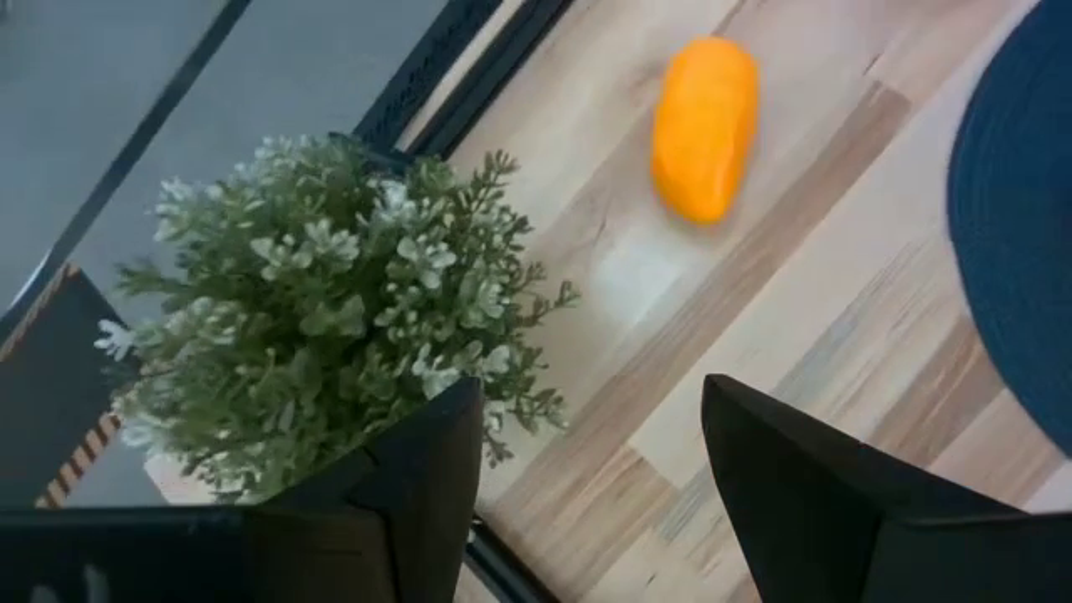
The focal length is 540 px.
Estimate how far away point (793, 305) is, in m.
0.33
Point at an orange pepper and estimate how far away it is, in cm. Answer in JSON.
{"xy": [704, 128], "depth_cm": 30.5}
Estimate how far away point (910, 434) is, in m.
0.31
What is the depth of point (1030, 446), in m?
0.29
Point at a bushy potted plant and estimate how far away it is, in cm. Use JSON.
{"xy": [319, 319], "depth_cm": 18.1}
